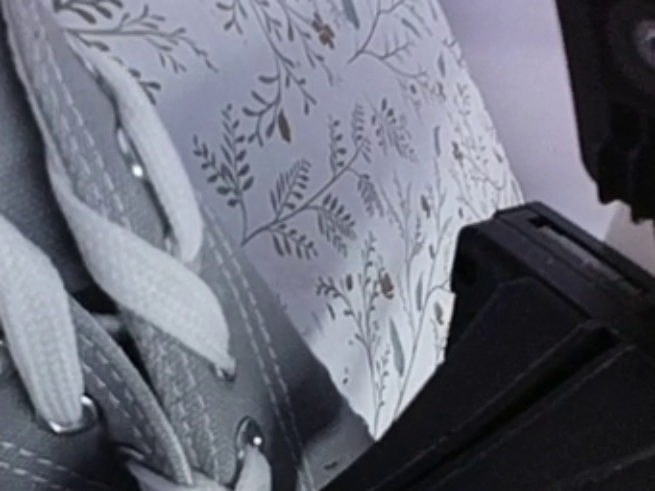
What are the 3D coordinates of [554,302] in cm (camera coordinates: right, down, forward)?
(4.3, 1.0, 11.9)

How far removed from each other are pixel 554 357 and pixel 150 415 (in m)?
0.069

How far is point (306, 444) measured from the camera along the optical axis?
10.7cm

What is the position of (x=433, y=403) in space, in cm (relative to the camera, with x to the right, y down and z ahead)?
(1.8, 2.7, 10.9)

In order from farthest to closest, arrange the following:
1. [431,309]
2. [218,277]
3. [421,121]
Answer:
[421,121] → [431,309] → [218,277]

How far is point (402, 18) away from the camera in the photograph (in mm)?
400

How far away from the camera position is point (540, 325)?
11.6cm

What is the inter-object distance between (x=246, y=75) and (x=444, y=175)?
18.8 centimetres

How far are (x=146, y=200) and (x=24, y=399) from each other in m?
0.030

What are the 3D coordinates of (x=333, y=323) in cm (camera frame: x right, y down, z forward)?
(0.2, 2.6, 22.2)

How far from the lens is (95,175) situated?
0.076 metres

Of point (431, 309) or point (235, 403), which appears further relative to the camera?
point (431, 309)

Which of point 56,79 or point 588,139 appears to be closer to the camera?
point 56,79

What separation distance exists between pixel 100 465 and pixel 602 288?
0.098 meters

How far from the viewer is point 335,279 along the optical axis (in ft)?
0.758

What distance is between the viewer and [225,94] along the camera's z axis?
20.1cm

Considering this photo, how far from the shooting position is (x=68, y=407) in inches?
3.03

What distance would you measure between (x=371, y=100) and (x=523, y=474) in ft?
0.781

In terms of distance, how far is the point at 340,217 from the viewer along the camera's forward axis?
247 millimetres

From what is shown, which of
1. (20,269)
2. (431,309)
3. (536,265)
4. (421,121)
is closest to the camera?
(20,269)

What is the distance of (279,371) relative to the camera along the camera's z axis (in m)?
0.103

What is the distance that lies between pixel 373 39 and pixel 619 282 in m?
0.244
